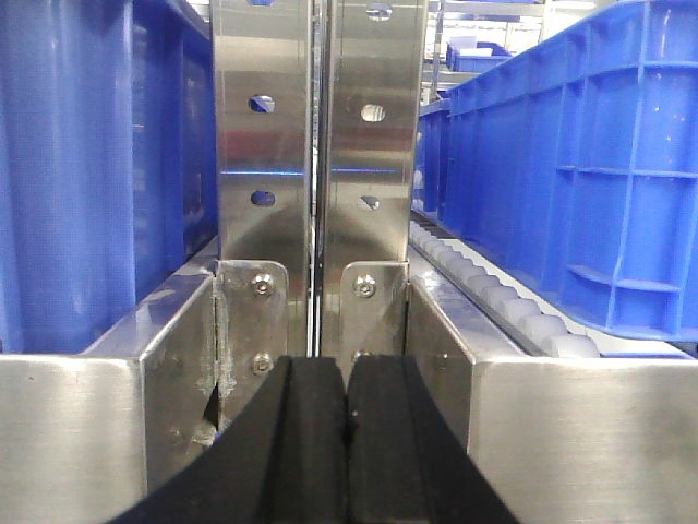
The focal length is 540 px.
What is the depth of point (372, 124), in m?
0.280
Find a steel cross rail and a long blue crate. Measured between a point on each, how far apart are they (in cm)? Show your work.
Steel cross rail: at (75, 436), depth ≈ 17.9 cm
Long blue crate: at (577, 163), depth ≈ 30.3 cm
Difference across the image ≈ 24.6 cm
Depth difference = 30.3 − 17.9 = 12.4 cm
Total distance = √(difference across the image² + depth difference²) = √(24.6² + 12.4²) = 27.5 cm
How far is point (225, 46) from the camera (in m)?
0.260
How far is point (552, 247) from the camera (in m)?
0.334
